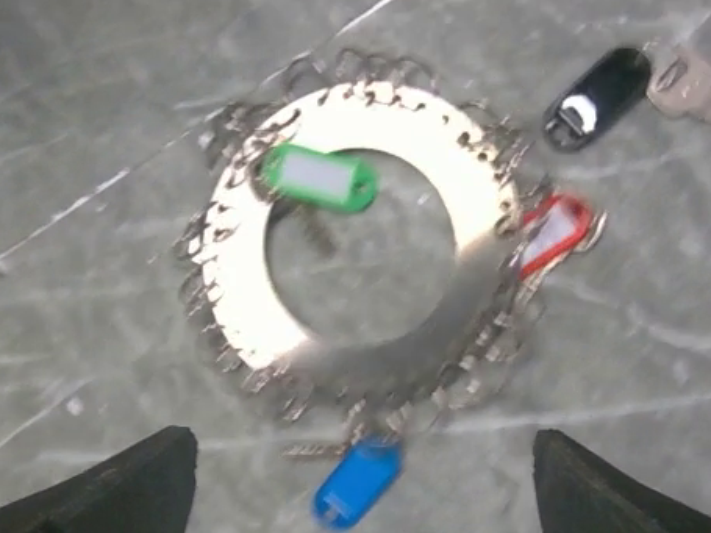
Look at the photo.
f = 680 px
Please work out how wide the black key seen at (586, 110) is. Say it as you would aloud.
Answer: two centimetres
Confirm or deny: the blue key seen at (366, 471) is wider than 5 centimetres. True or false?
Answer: false
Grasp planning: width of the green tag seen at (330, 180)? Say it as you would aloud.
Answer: two centimetres
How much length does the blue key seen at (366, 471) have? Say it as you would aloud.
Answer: five centimetres
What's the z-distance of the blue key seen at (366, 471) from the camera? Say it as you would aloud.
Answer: thirty centimetres
